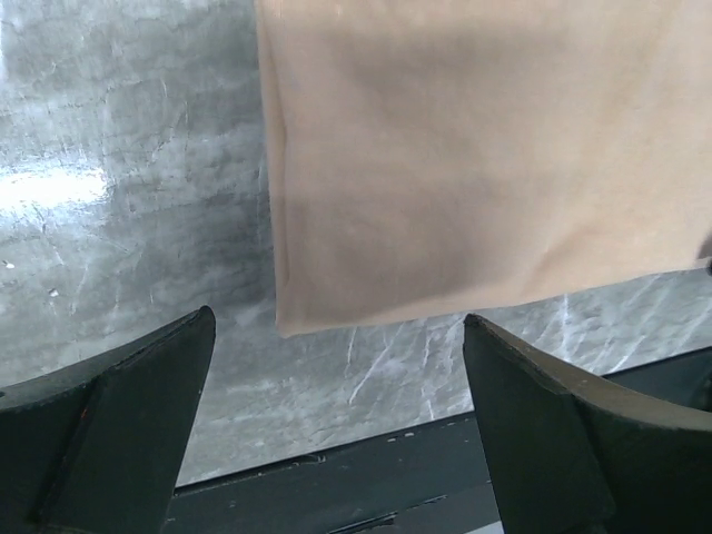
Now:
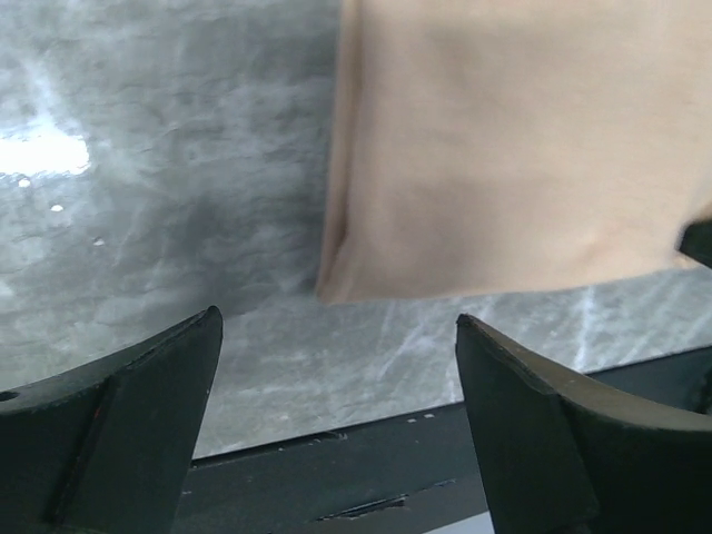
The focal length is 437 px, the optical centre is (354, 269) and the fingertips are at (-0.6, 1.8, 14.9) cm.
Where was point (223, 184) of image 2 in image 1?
[166, 231]
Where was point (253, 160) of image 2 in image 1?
[192, 207]
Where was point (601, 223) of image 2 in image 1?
[563, 235]
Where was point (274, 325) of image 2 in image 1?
[236, 357]
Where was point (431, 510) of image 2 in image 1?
[422, 526]
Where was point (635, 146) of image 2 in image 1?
[590, 156]
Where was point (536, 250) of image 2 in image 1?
[503, 263]
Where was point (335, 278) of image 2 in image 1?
[290, 305]
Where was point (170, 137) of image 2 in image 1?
[109, 193]
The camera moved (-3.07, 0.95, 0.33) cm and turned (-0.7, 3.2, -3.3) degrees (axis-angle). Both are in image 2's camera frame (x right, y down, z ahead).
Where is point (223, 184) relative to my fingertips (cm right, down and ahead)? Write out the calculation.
In image 1: (166, 231)
Lens distortion: small
With the camera's turn undone = (166, 231) rotated by (0.7, -3.2, 3.3) degrees = (139, 213)
Shift in x = 139 - 223 = -84 px
Pixels from centre = 139 - 354 = -215 px
Depth = (focal length * move right - pixels from centre * move ahead) / shift = (437 * (-3.07) - (-215) * 0.33) / (-84) = (-1341.59 - (-70.95)) / (-84) = -1270.64 / (-84) = 15.1 cm
Right of the camera = (x - centre x) * depth / focal length = (223 - 354) * 15.1 / 437 = -4.5 cm
Down from the camera = (y - centre y) * depth / focal length = (184 - 269) * 15.1 / 437 = -2.9 cm
Offset = (right, down, depth) - fingertips = (-4.5, -2.9, 15.1) - (-0.6, 1.8, 14.9) = (-3.9, -4.7, 0.2) cm
Between the fingers? no
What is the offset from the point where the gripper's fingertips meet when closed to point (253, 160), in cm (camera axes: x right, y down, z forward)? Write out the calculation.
In image 1: (192, 207)
Lens distortion: small
With the camera's turn undone = (192, 207) rotated by (0.7, -3.2, 3.3) degrees = (167, 190)
Shift in x = 167 - 253 = -86 px
Pixels from centre = 167 - 354 = -187 px
Depth = (focal length * move right - pixels from centre * move ahead) / shift = (437 * (-3.07) - (-187) * 0.33) / (-86) = (-1341.59 - (-61.71)) / (-86) = -1279.88 / (-86) = 14.9 cm
Right of the camera = (x - centre x) * depth / focal length = (253 - 354) * 14.9 / 437 = -3.4 cm
Down from the camera = (y - centre y) * depth / focal length = (160 - 269) * 14.9 / 437 = -3.7 cm
Offset = (right, down, depth) - fingertips = (-3.4, -3.7, 14.9) - (-0.6, 1.8, 14.9) = (-2.8, -5.5, 0.0) cm
Between the fingers? no
